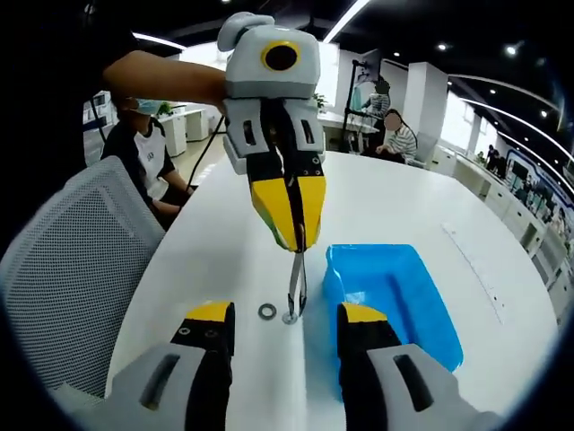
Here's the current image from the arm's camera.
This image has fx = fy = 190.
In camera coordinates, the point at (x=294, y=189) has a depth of 13 centimetres.
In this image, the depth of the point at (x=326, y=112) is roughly 305 centimetres.
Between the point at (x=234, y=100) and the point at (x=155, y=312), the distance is 23 centimetres.
